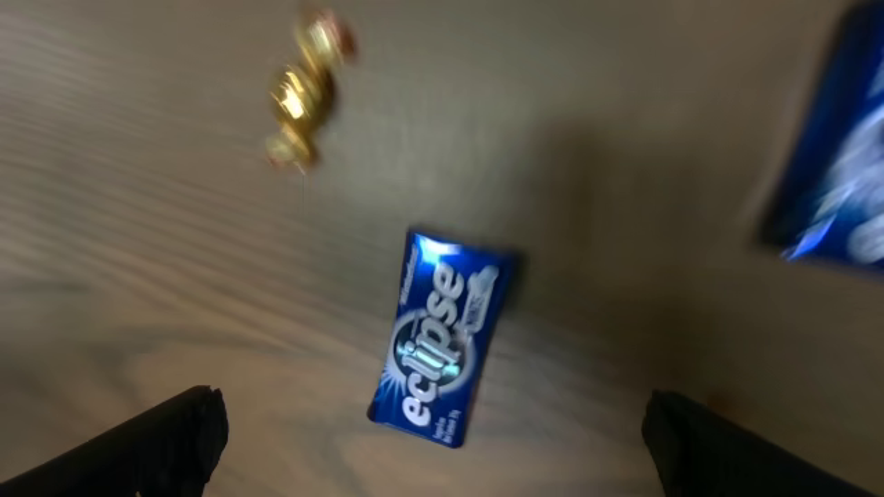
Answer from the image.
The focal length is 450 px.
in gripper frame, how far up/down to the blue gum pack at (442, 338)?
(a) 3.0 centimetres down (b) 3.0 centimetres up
(a) 3.0 centimetres down
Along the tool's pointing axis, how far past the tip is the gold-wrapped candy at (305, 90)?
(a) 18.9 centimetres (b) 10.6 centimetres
(b) 10.6 centimetres
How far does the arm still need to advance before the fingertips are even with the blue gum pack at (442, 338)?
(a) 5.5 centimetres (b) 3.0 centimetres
(a) 5.5 centimetres
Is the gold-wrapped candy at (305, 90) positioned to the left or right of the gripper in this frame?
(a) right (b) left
(b) left
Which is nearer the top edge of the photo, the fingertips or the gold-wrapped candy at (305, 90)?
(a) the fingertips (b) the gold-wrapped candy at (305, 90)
(b) the gold-wrapped candy at (305, 90)
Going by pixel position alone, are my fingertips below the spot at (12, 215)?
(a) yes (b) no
(a) yes
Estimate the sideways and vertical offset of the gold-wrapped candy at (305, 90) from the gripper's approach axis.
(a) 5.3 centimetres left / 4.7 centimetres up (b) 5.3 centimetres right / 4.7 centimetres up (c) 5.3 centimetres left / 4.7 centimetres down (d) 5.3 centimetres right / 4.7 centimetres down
(a) 5.3 centimetres left / 4.7 centimetres up
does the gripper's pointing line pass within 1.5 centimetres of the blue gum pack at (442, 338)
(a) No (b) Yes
(a) No
